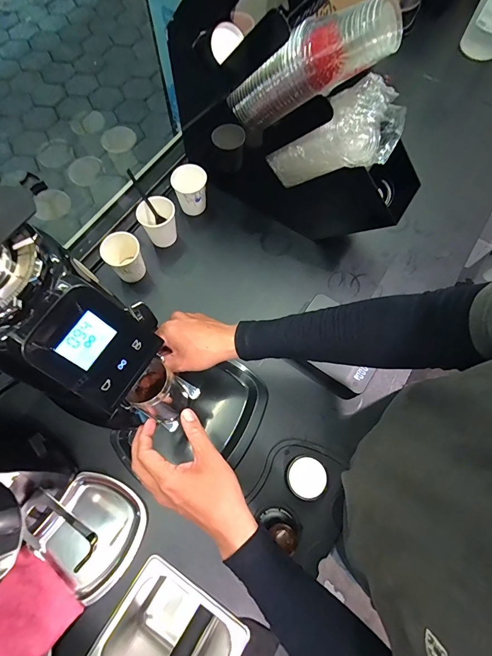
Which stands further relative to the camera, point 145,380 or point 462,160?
point 462,160

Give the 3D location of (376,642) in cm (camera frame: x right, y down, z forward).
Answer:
(13.5, 32.7, 36.3)

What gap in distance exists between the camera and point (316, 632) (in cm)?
34.5

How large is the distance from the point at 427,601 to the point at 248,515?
182mm

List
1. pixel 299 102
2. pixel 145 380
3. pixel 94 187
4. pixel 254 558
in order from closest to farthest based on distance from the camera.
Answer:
pixel 254 558, pixel 145 380, pixel 299 102, pixel 94 187

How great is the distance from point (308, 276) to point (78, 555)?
2.003ft

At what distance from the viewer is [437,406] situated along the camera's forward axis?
34.0cm

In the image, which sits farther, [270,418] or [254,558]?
[270,418]

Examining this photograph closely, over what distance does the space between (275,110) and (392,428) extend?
0.487 m

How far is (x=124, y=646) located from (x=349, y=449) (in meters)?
0.473

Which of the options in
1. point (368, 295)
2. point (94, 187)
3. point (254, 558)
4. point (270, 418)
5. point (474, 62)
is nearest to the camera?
point (254, 558)

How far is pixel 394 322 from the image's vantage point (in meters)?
0.389

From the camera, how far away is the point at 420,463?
311 millimetres

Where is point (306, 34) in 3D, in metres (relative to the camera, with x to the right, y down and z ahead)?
(0.078, -0.381, 0.453)

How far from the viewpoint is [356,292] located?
0.688 m

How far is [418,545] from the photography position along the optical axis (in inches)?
10.54

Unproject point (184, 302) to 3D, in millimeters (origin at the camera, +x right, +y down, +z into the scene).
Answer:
(-122, -51, 698)

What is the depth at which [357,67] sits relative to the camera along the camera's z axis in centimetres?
45.0

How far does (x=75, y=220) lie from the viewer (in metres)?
2.064

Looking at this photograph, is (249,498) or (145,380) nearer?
(145,380)

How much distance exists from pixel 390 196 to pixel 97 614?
793mm

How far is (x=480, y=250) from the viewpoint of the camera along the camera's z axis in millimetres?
1639

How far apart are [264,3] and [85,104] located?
1.968m
